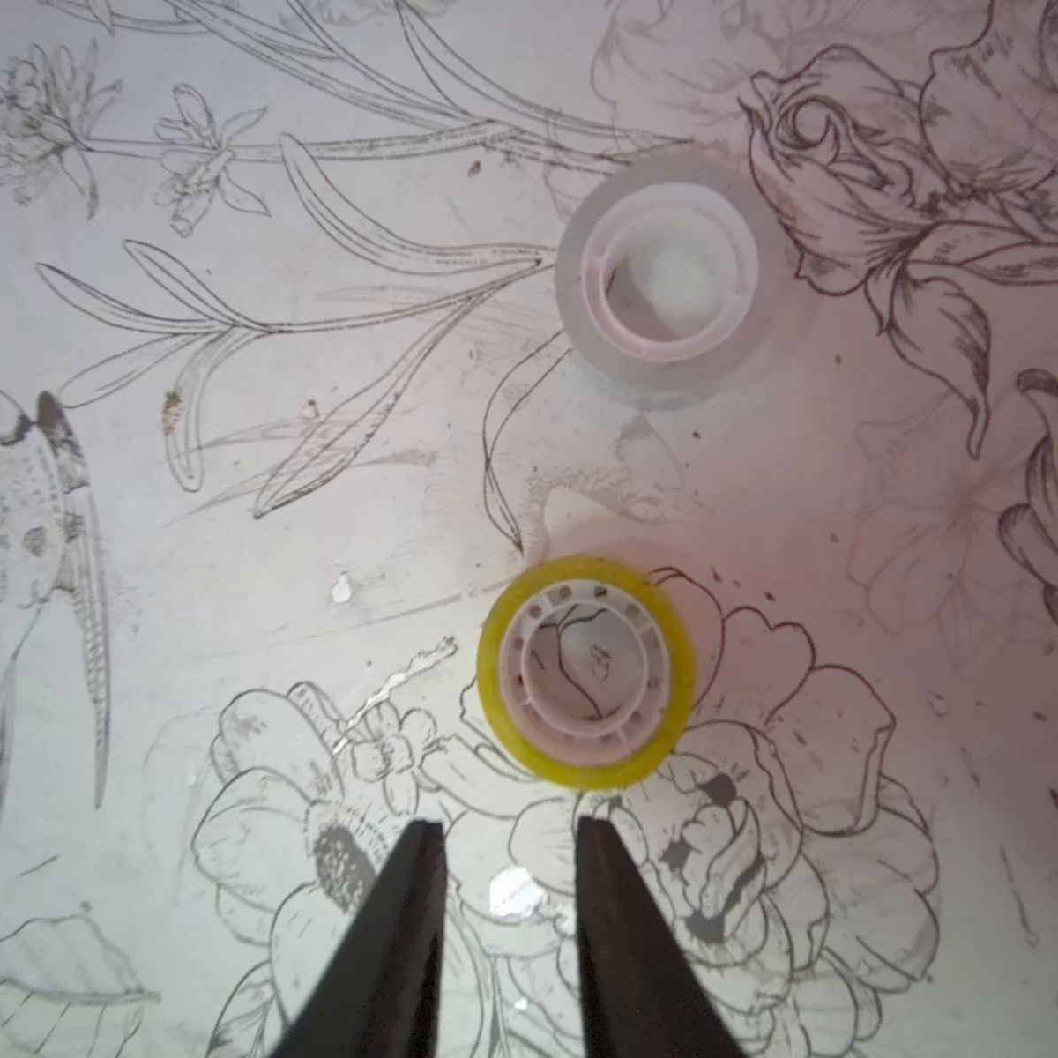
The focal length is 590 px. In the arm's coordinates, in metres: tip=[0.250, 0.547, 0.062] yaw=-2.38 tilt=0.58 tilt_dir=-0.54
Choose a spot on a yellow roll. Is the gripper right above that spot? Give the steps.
Yellow roll: pixel (584, 773)
Where the gripper would land: (545, 769)
Error right in the picture: about 0.010 m
Error up in the picture: about 0.004 m
Picture right, in the arm's axes = (cos(yaw), sin(yaw)) = (cos(-2.38), sin(-2.38)) = (-0.724, -0.690)
Picture up, in the arm's axes = (-sin(yaw), cos(yaw)) = (0.690, -0.724)
Move = error right * picture right + error up * picture up = 0.010 * (-0.724, -0.690) + 0.004 * (0.690, -0.724) = (-0.004, -0.010) m
Goal = tip + move = (0.250, 0.547) + (-0.004, -0.010) = (0.246, 0.537) m
Distance to move = sqrt((-0.004)^2 + (-0.010)^2) = 0.011 m
Lined up (within 0.02 m)? 0.011 < 0.02, so yes
